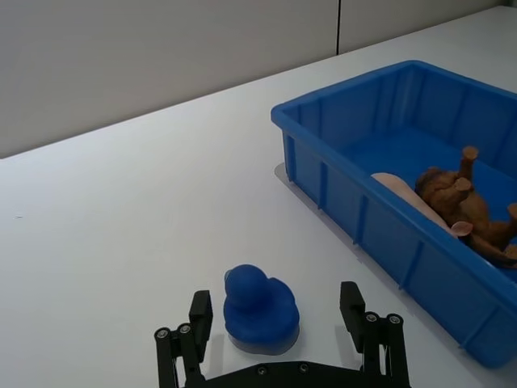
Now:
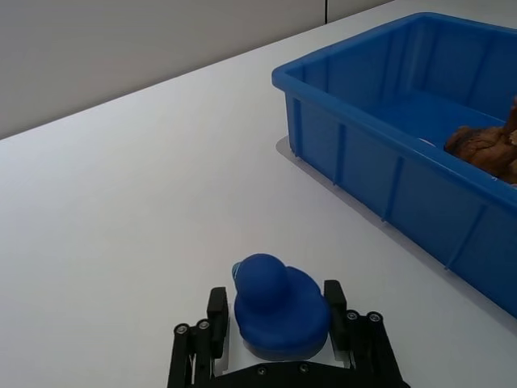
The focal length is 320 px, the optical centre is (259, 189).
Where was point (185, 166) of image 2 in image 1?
[194, 183]
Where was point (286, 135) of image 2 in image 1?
[283, 162]
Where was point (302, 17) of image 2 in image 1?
[314, 48]
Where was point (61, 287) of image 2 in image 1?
[85, 278]
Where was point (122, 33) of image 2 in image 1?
[150, 60]
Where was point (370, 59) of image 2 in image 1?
[361, 100]
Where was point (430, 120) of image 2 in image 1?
[413, 156]
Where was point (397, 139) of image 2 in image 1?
[360, 180]
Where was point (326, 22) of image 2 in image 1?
[338, 53]
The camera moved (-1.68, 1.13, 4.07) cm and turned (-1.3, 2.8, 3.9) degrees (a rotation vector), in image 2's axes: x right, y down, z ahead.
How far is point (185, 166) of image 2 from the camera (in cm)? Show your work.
Match in image 1: (194, 183)
Lens distortion: small
Corrected for the turn = (194, 183) rotated by (1.3, -2.8, -3.9) degrees = (177, 181)
Disparity in y = 181 - 166 = 15 px
Pixels from centre = 181 - 189 = -8 px
Depth = (focal length * move down - pixels from centre * move ahead) / disparity = (320 * 1.13 - (-8) * 4.07) / 15 = (361.6 - (-32.56)) / 15 = 394.16 / 15 = 26.3 cm
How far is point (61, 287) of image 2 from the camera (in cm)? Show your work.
Match in image 1: (85, 278)
Lens distortion: small
Corrected for the turn = (85, 278) rotated by (1.3, -2.8, -3.9) degrees = (72, 285)
Disparity in x = 72 - 61 = 11 px
Pixels from centre = 72 - 259 = -187 px
Depth = (focal length * move right - pixels from centre * move ahead) / disparity = (320 * (-1.68) - (-187) * 4.07) / 11 = (-537.6 - (-761.09)) / 11 = 223.49 / 11 = 20.3 cm
